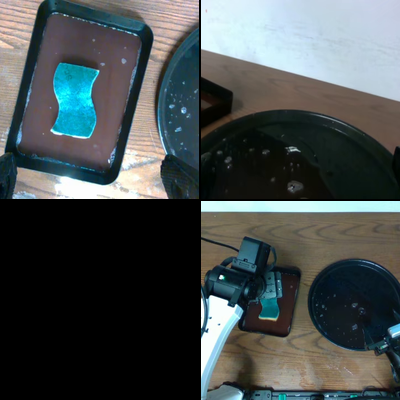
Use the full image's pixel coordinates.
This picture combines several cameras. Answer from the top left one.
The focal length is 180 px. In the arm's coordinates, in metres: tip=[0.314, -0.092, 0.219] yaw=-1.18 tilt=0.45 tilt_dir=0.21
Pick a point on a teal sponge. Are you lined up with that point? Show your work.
Teal sponge: at (74, 99)
Where the gripper would land: (78, 118)
Offset right in the picture ≈ -0.007 m
Offset up in the picture ≈ 0.030 m
Picture right, in the arm's axes = (cos(yaw), sin(yaw)) = (cos(-1.18), sin(-1.18)) = (0.381, -0.925)
Picture up, in the arm's axes = (-sin(yaw), cos(yaw)) = (0.925, 0.381)
Move = offset right × picture right + offset up × picture up = -0.007 × (0.381, -0.925) + 0.030 × (0.925, 0.381) = (0.025, 0.018) m
Target = tip + move = (0.314, -0.092) + (0.025, 0.018) = (0.339, -0.074) m
Distance to move = √(0.025² + 0.018²) = 0.031 m
Lined up (within 0.02 m)? 0.031 ≥ 0.02, so no
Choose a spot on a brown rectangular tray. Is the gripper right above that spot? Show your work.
Brown rectangular tray: at (132, 39)
Where the gripper would land: (78, 118)
Offset right in the picture ≈ 0.095 m
Offset up in the picture ≈ 0.138 m
Picture right, in the arm's axes = (cos(yaw), sin(yaw)) = (cos(-1.18), sin(-1.18)) = (0.381, -0.925)
Picture up, in the arm's axes = (-sin(yaw), cos(yaw)) = (0.925, 0.381)
Move = offset right × picture right + offset up × picture up = 0.095 × (0.381, -0.925) + 0.138 × (0.925, 0.381) = (0.164, -0.035) m
Target = tip + move = (0.314, -0.092) + (0.164, -0.035) = (0.478, -0.127) m
Distance to move = √(0.164² + (-0.035)²) = 0.168 m
Lined up (within 0.02 m)? 0.168 ≥ 0.02, so no
